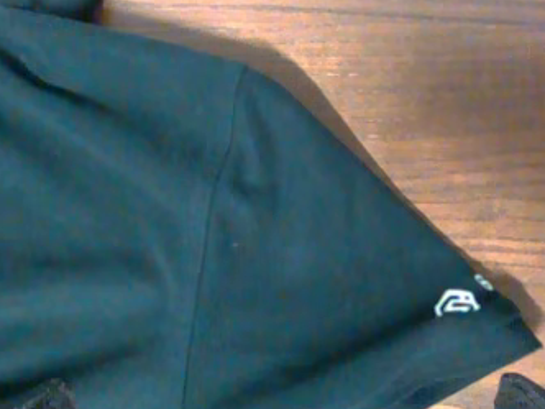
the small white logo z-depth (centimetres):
23.2
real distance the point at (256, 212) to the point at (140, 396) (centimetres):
10.2
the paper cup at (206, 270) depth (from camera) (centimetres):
not in the image
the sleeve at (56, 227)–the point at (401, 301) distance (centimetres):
17.3
